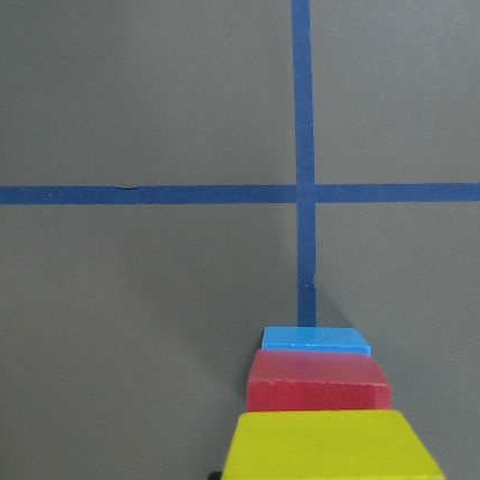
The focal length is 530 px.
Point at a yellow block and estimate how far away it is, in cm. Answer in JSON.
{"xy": [295, 445], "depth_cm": 15.1}
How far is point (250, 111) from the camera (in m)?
0.284
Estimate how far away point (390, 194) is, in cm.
28.2
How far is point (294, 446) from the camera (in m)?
0.150
